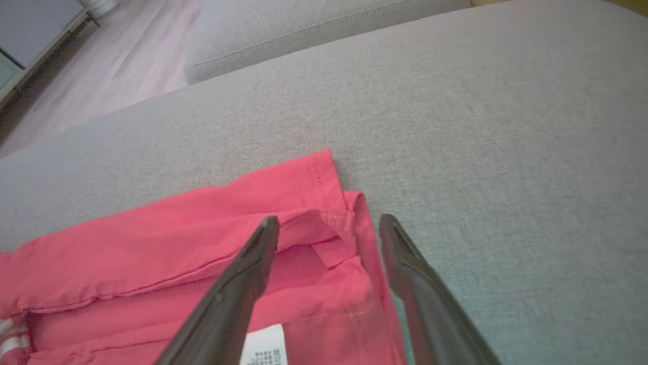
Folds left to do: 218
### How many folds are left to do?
There are 218 folds left to do.

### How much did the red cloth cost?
I can't tell the price of the red cloth from the photo.

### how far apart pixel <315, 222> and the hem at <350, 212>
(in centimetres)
2 cm

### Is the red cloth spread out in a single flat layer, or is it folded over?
Folded over

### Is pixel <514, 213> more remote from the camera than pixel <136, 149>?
No

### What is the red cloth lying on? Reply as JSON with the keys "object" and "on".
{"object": "red cloth", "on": "grey fabric surface"}

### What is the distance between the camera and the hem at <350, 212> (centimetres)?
15 cm

